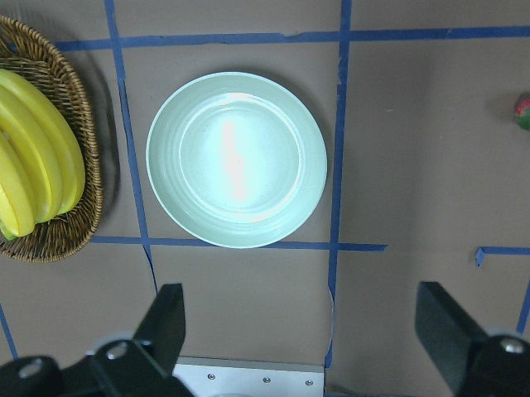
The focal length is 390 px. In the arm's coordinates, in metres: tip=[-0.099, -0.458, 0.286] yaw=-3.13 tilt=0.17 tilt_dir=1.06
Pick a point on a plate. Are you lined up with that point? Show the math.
Plate: pixel (236, 150)
Spot straight below the gripper: (308, 146)
Offset right in the image ≈ -0.079 m
Offset up in the image ≈ -0.007 m
Image right, in the arm's axes = (cos(yaw), sin(yaw)) = (cos(-3.13), sin(-3.13)) = (-1.000, -0.012)
Image up, in the arm's axes = (-sin(yaw), cos(yaw)) = (0.012, -1.000)
Move = offset right * image right + offset up * image up = -0.079 * (-1.000, -0.012) + (-0.007) * (0.012, -1.000) = (0.079, 0.008) m
Target = tip + move = (-0.099, -0.458) + (0.079, 0.008) = (-0.020, -0.450) m
Distance to move = sqrt(0.079^2 + 0.008^2) = 0.079 m
Lined up (within 0.02 m)? 0.079 >= 0.02, so no
